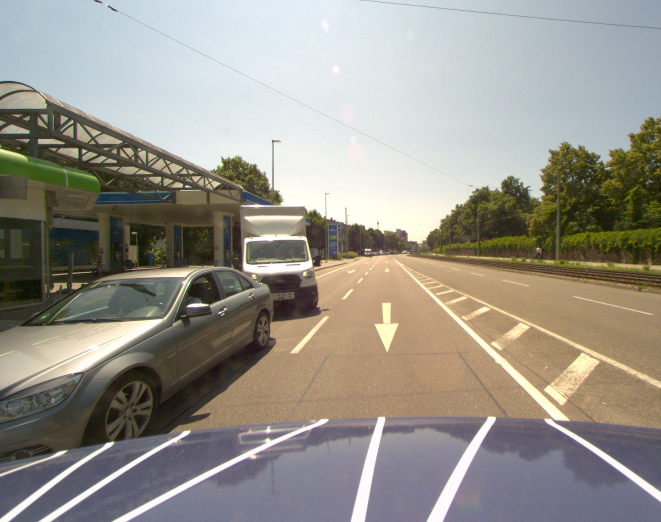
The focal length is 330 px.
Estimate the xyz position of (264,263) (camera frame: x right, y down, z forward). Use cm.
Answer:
(-192, 6, 1044)

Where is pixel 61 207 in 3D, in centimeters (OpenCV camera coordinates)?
(-941, -195, 1339)

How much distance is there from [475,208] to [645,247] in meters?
53.9

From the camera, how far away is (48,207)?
38.1 feet

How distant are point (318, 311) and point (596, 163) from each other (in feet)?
149

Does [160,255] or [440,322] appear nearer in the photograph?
[440,322]

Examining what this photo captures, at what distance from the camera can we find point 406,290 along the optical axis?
44.0ft

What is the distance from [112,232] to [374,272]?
824 inches

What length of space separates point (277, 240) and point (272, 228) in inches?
21.0

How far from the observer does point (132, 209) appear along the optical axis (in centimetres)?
2519

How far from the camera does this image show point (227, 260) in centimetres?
2724

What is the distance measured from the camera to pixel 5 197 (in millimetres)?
8331

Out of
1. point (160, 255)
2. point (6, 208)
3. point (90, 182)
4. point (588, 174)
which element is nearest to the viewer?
point (6, 208)

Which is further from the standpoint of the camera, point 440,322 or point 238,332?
point 440,322

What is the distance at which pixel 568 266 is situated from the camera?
24969 millimetres

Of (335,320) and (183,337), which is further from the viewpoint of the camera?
(335,320)

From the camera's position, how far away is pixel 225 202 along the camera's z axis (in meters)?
22.2

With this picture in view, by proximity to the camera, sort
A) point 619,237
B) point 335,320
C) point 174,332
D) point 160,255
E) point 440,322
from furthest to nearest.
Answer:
point 160,255 → point 619,237 → point 335,320 → point 440,322 → point 174,332

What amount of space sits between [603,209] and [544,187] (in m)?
8.48

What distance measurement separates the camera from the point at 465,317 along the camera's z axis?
299 inches

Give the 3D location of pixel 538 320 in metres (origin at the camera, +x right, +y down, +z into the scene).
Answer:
(4.73, 1.36, 6.73)

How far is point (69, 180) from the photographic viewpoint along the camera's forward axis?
10.1 metres

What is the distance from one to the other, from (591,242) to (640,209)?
496 centimetres
